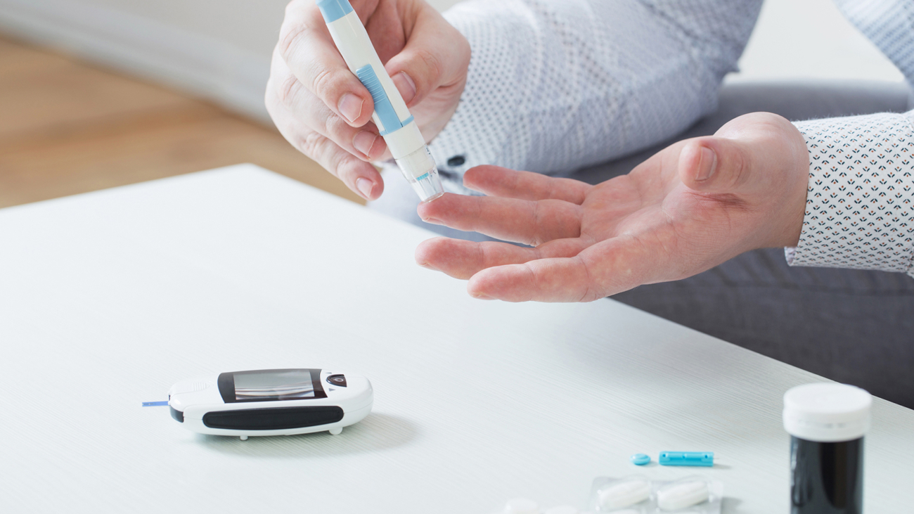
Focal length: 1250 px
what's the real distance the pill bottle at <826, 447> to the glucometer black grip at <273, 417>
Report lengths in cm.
24.5 cm
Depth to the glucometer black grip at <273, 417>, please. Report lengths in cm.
56.8 cm
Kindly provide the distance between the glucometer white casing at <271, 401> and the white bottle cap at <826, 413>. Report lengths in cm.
24.7 cm
